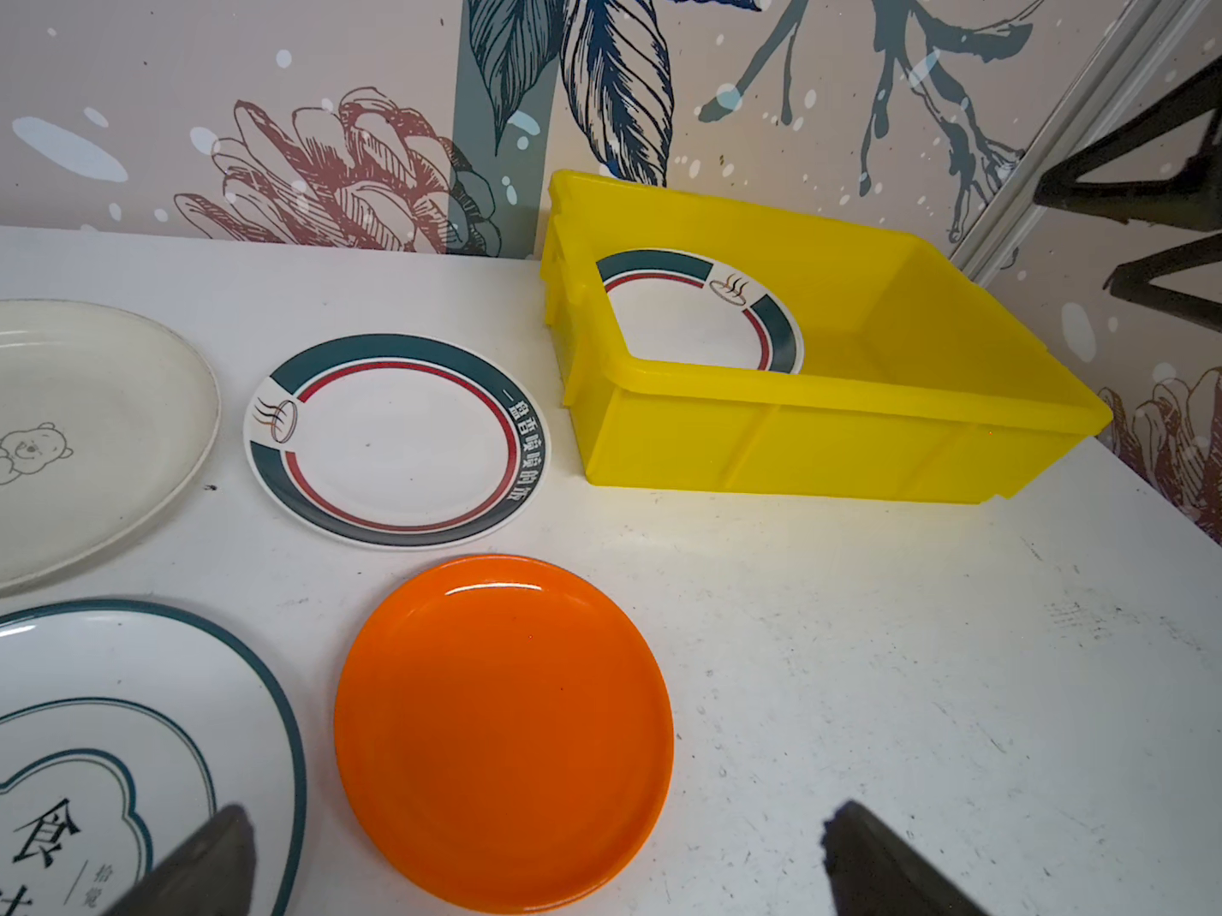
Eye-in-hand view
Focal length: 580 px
In terms of width, is the orange plate at pixel (503, 708) smaller than 30 centimeters? True or false? Answer: True.
Direction in the image for moving the smooth yellow plastic bin at pixel (931, 404) to the orange plate at pixel (503, 708)? Answer up or down. Answer: Down.
Consider the smooth yellow plastic bin at pixel (931, 404). Is the orange plate at pixel (503, 708) to its right or its left in the image? Answer: Left.
